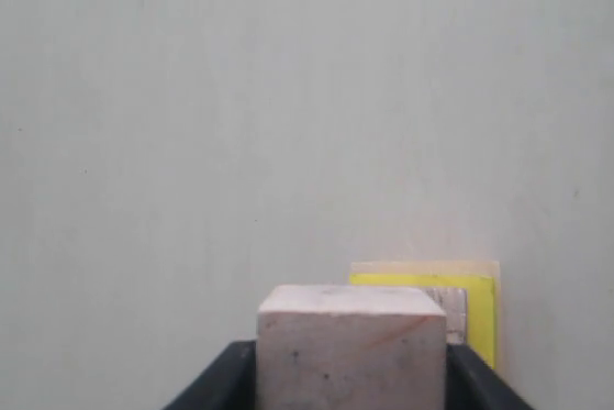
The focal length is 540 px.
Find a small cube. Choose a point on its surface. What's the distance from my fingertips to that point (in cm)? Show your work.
Where the fingertips would meet: at (357, 383), depth ≈ 12.0 cm
Small cube: at (349, 356), depth ≈ 11.0 cm
Forward = object depth − fingertip depth = 11.0 − 12.0 = -1.0 cm
Right of the fingertips ≈ -0.2 cm
Down from the fingertips ≈ -0.8 cm
Total distance = √(forward² + right² + down²) = √((-1.0)² + (-0.2)² + (-0.8)²) = 1.3 cm
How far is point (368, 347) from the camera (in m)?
0.110
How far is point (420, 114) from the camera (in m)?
0.375
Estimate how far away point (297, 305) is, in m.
0.116
